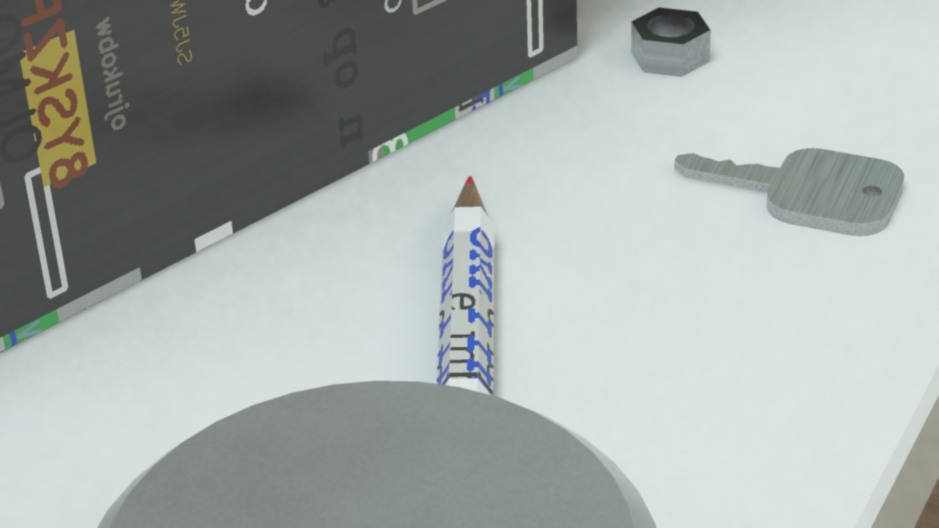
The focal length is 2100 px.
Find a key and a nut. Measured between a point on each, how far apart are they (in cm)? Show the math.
Key: pixel (813, 188), depth ~ 43.1 cm
Nut: pixel (670, 41), depth ~ 47.2 cm
Gap across the image ~ 4.3 cm
Depth gap = 47.2 - 43.1 = 4.1 cm
Straight-line distance = sqrt(gap across the image**2 + depth gap**2) = sqrt(4.3**2 + 4.1**2) = 5.9 cm
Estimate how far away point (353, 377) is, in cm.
39.0
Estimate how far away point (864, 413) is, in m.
0.376
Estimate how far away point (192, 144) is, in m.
0.412
